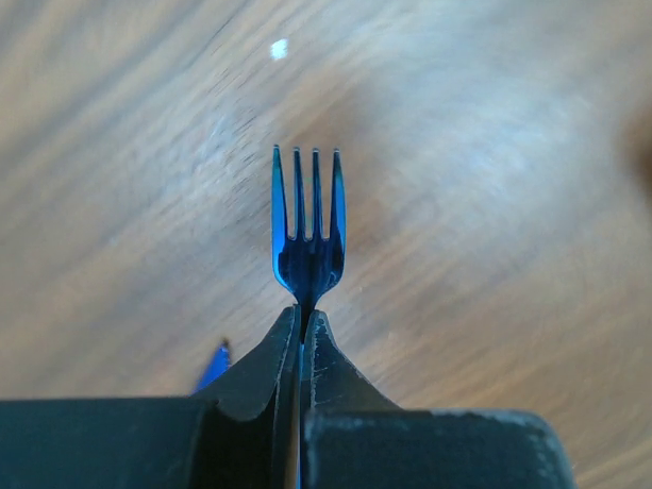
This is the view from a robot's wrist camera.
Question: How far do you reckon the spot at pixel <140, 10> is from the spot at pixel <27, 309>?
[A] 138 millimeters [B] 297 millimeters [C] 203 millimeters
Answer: [A] 138 millimeters

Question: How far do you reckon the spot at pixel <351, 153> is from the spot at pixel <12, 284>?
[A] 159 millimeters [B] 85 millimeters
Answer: [A] 159 millimeters

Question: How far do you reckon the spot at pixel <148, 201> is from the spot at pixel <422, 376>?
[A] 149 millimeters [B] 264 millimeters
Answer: [A] 149 millimeters

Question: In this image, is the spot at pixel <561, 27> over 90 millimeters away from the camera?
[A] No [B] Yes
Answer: [B] Yes

